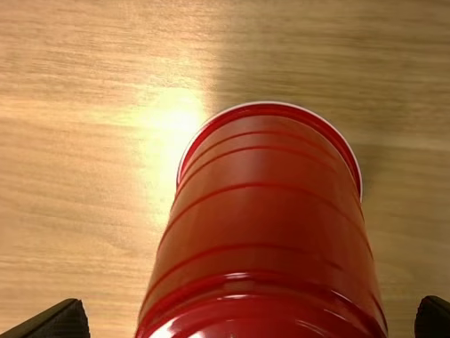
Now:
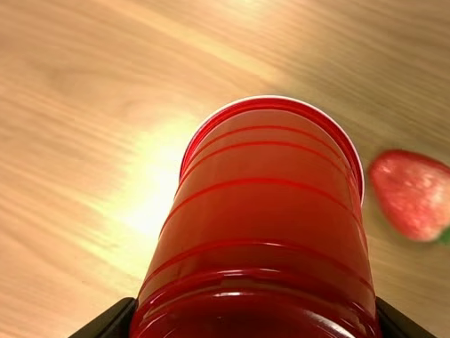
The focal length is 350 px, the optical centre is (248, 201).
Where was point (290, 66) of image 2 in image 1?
[12, 83]
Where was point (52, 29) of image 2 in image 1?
out of view
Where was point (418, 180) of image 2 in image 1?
hidden
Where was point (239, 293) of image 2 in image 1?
moved
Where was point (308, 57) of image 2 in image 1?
[26, 58]
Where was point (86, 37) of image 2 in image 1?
out of view
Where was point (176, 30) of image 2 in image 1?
out of view
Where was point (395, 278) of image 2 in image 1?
hidden
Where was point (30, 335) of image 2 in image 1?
out of view
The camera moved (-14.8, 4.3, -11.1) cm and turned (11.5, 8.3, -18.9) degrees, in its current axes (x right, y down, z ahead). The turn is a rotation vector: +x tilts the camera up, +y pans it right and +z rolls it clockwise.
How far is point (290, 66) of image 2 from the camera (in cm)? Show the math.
Same point in image 1: (12, 83)
Lens distortion: small
With the camera's turn undone = (12, 83) rotated by (-11.5, -8.3, 18.9) degrees = (-5, 69)
Disparity in x = -5 - 290 = -295 px
Pixels from centre = -5 - 248 = -253 px
Depth = (focal length * move right - pixels from centre * move ahead) / disparity = (350 * (-14.8) - (-253) * (-11.1)) / (-295) = (-5180 - 2808.3) / (-295) = -7988.3 / (-295) = 27.1 cm
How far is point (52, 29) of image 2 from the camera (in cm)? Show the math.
Same point in image 1: out of view, so can't triangulate
Depth: about 26.9 cm
